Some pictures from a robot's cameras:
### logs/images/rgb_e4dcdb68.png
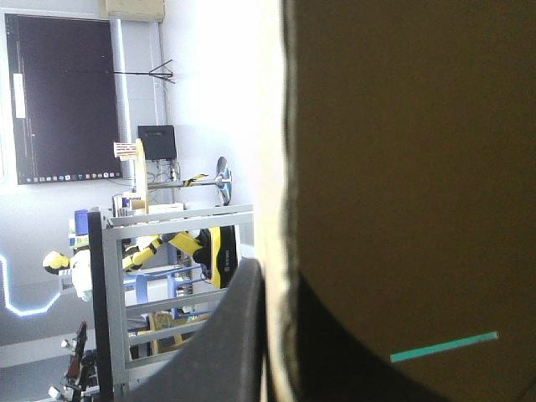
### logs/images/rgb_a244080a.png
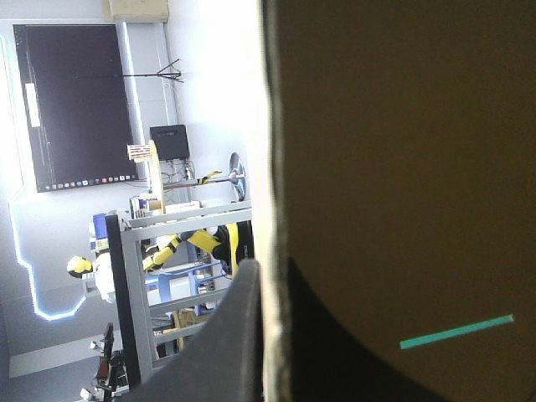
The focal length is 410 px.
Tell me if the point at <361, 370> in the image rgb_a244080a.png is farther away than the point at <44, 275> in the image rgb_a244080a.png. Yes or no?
No.
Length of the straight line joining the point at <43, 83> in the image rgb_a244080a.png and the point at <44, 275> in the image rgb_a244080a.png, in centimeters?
254
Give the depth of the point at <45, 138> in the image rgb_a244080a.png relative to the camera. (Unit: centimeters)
550
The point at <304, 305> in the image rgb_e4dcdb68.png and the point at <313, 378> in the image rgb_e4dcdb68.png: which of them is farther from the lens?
point at <304, 305> in the image rgb_e4dcdb68.png
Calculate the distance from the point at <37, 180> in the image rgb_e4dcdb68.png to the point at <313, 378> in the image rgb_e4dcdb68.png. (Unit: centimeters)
614
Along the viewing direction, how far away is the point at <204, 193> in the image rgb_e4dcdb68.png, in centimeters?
598
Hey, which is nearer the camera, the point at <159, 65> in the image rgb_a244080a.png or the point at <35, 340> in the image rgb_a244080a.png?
point at <35, 340> in the image rgb_a244080a.png
